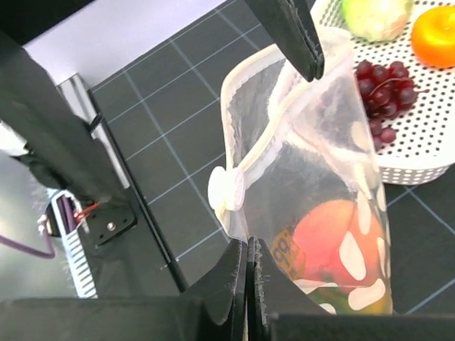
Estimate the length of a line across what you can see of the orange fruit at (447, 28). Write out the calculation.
Physical span ≈ 7.9 cm
Edge pixels: (447, 5), (447, 67)
Apparent span = 67 - 5 = 62 px
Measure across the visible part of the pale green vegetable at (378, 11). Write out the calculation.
Physical span ≈ 9.3 cm
Edge pixels: (342, 11), (410, 11)
Apparent span = 410 - 342 = 68 px
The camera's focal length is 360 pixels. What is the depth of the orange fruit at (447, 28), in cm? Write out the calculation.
Distance = focal length * physical span / apparent span = 360 * 7.9 / 62 = 45.9 cm
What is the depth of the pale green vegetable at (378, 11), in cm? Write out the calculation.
Distance = focal length * physical span / apparent span = 360 * 9.3 / 68 = 49.2 cm
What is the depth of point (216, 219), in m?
0.49
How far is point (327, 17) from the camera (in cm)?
51.9
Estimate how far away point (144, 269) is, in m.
0.48
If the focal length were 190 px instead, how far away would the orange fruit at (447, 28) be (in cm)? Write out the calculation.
Distance = focal length * physical span / apparent span = 190 * 7.9 / 62 = 24.2 cm
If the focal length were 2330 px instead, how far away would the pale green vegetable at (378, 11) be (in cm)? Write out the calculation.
Distance = focal length * physical span / apparent span = 2330 * 9.3 / 68 = 318.7 cm
